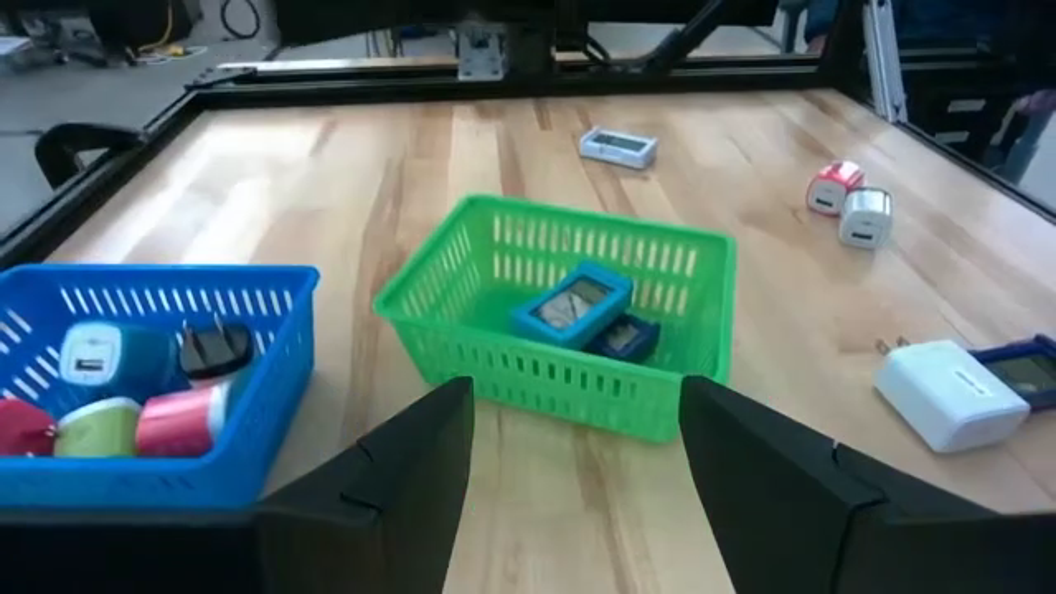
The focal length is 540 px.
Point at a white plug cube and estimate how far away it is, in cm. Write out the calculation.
Position in the image: (867, 216)
Endpoints: (865, 188), (865, 248)
Size in the image = 248 − 188 = 60 px
Physical size ≈ 4.2 cm
Depth = focal length × physical size / size in the image = 540 × 4.2 / 60 = 37.8 cm
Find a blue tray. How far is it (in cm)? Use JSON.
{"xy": [56, 296], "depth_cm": 26.3}
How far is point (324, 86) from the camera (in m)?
0.578
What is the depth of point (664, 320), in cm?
30.1
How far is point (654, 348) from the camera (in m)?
0.286
